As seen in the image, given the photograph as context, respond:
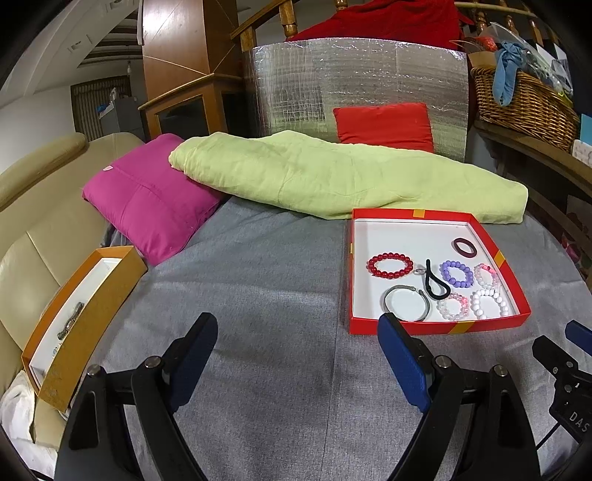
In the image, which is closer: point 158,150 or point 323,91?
point 158,150

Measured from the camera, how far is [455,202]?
395 mm

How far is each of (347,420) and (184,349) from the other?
176 mm

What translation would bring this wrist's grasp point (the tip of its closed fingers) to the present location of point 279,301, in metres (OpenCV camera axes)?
(-0.022, 0.031, 0.173)

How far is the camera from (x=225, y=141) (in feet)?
1.60

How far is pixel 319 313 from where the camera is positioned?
280mm

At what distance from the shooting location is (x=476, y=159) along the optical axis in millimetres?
784

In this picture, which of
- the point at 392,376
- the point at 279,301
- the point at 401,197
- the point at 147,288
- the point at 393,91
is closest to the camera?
the point at 392,376

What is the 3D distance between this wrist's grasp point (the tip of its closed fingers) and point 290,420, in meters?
0.13

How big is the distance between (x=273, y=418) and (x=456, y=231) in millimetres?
443

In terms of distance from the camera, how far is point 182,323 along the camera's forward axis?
0.931 feet

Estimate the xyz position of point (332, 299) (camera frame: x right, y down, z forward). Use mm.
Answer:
(50, 62, 297)

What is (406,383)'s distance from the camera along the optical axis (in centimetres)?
7.3

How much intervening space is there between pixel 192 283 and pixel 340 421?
30.0cm

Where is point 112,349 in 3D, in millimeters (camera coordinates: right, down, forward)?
(-293, 153, 250)

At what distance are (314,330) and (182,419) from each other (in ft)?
0.63

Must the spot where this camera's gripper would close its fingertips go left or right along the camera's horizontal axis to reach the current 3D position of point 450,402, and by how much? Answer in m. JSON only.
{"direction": "right", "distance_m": 0.049}

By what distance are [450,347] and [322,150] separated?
0.54 meters

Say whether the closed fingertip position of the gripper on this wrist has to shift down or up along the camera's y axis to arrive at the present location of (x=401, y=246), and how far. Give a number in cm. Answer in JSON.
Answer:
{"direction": "up", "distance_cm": 4.7}

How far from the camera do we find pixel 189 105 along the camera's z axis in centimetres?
74.1

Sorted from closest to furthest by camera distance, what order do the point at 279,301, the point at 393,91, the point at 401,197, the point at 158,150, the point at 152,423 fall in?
the point at 152,423 → the point at 279,301 → the point at 401,197 → the point at 158,150 → the point at 393,91

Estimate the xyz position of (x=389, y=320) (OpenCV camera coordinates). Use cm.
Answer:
(4.6, 3.3, 10.1)

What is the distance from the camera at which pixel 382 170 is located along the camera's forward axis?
0.46m

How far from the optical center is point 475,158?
2.563 feet

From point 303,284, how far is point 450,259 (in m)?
0.25

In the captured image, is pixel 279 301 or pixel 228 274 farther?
pixel 228 274
